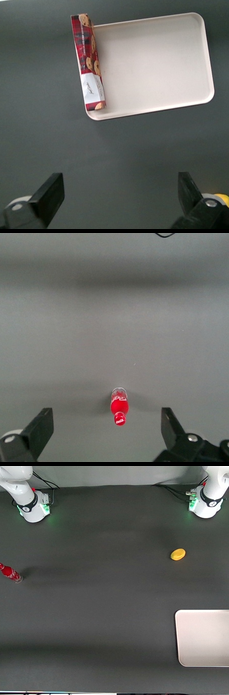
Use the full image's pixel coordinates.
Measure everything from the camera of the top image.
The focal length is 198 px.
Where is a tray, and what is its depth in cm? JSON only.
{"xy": [158, 61], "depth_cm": 55.0}
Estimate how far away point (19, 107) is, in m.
0.53
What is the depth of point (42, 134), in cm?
53.6
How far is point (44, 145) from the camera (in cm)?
53.7
